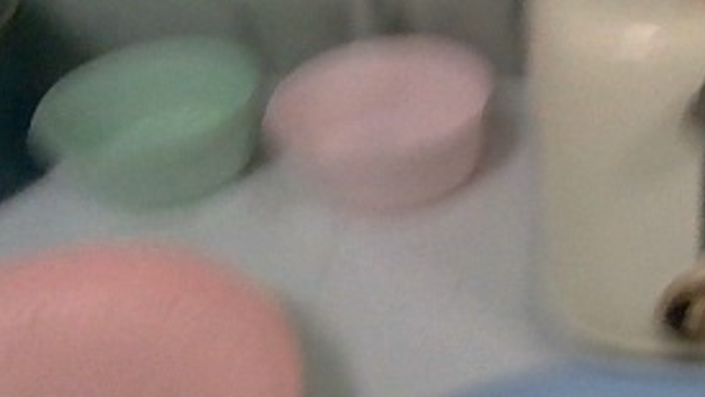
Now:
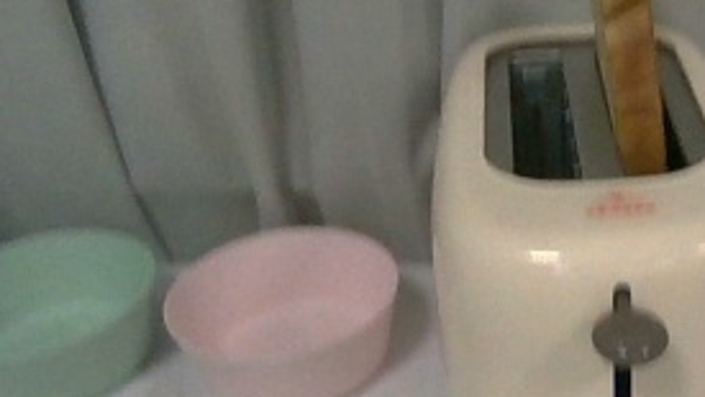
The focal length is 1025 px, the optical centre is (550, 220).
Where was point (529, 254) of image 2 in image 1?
[623, 36]
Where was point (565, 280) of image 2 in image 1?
[659, 60]
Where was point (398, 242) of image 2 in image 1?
[489, 49]
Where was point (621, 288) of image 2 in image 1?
out of view
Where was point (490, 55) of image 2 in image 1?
out of view
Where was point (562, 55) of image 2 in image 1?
out of view
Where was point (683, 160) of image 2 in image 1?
out of view
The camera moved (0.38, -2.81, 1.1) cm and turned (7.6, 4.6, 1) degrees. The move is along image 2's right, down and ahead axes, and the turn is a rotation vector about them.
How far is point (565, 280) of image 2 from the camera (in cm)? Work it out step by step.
Match in image 1: (659, 60)
Lens distortion: small
Without the rotation = (659, 60) rotated by (-7.6, -4.6, -1) degrees = (574, 197)
Shift in y = 197 − 280 = -83 px
Pixels from centre = 197 − 220 = -23 px
Depth = (focal length × move down − pixels from centre × move ahead) / shift = (1025 × (-2.81) − (-23) × 1.1) / (-83) = (-2880.25 − (-25.3)) / (-83) = -2854.95 / (-83) = 34.4 cm
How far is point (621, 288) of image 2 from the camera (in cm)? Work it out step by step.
Match in image 1: out of view, so can't triangulate
Depth ≈ 33.3 cm
